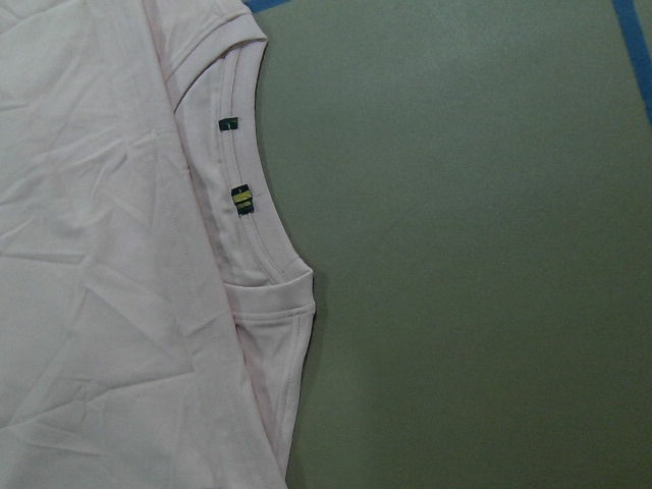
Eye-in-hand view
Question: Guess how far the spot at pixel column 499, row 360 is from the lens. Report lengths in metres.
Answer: around 0.257 m

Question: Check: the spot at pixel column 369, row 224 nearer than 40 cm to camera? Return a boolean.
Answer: true

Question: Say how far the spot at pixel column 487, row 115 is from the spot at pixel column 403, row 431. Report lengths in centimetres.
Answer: around 18.5 cm

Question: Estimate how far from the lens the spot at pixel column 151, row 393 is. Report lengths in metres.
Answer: around 0.296 m

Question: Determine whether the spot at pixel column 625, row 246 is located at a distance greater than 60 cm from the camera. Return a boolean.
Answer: false

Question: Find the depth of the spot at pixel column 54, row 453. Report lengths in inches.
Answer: around 12.1 in

